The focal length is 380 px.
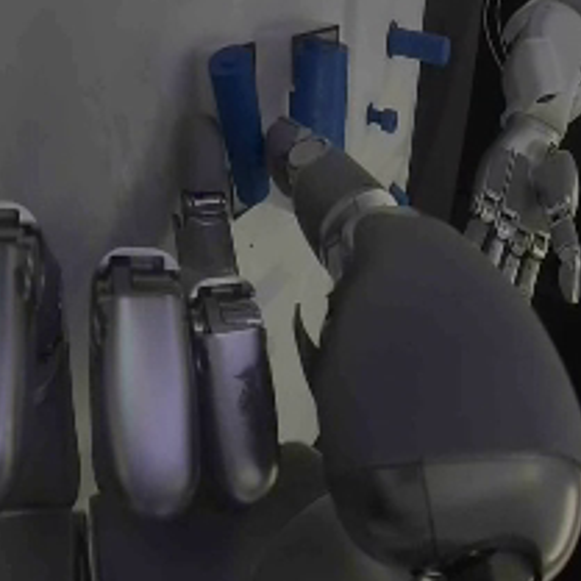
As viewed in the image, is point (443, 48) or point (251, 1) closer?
point (251, 1)

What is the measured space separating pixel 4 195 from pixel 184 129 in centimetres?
6.8

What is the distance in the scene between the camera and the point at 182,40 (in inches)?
4.51

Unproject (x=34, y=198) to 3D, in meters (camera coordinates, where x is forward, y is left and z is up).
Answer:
(0.091, 0.074, 0.019)

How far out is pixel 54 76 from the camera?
3.30 inches

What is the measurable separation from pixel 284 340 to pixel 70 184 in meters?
0.16

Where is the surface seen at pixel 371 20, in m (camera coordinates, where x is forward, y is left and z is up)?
(0.210, -0.054, 0.138)

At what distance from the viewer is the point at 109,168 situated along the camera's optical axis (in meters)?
0.11

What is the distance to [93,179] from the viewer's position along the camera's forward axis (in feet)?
0.35

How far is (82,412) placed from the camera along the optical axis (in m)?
0.13

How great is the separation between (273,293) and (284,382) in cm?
7.5

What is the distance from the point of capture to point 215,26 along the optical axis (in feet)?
0.41

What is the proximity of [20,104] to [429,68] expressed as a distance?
388 mm

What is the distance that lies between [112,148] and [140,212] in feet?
0.07

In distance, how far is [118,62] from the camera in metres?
0.10

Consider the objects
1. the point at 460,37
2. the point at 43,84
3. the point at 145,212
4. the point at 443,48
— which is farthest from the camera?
the point at 460,37

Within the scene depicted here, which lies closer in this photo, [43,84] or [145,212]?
[43,84]

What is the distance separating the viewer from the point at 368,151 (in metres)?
0.27

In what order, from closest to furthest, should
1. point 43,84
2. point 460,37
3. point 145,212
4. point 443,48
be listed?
1. point 43,84
2. point 145,212
3. point 443,48
4. point 460,37

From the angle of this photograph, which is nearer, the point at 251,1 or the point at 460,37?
the point at 251,1

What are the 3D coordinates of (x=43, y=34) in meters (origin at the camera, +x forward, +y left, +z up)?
(0.077, 0.068, 0.054)

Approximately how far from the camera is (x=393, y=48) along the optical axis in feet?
0.77
